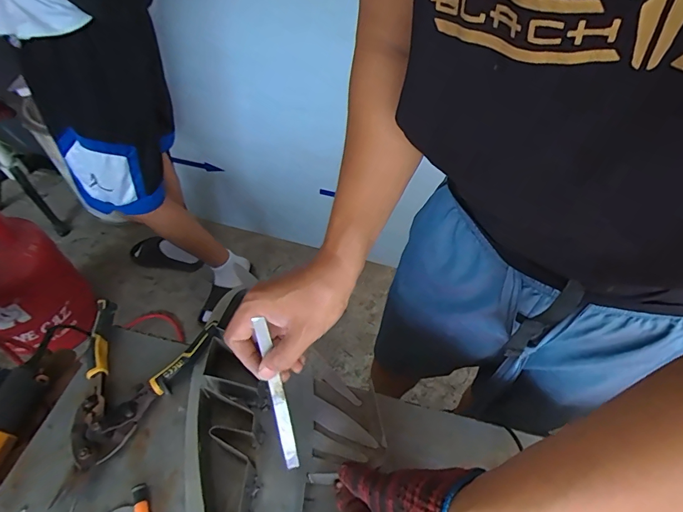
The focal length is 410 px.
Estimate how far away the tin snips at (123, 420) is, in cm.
49.0
